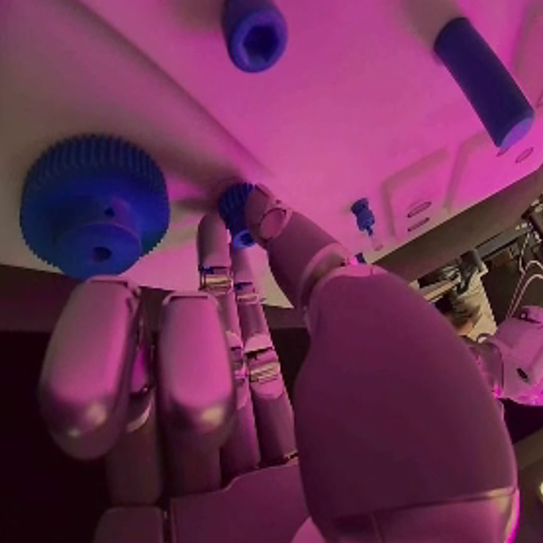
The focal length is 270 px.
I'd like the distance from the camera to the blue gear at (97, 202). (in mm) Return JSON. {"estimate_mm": 81}
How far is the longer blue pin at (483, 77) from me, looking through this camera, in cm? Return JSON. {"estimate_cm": 5.8}
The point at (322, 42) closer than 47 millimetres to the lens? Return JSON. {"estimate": false}
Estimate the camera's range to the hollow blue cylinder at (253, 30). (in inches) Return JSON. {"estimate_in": 1.9}
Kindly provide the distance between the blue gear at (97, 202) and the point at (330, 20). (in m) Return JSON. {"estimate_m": 0.086}
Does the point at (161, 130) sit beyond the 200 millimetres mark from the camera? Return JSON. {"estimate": false}
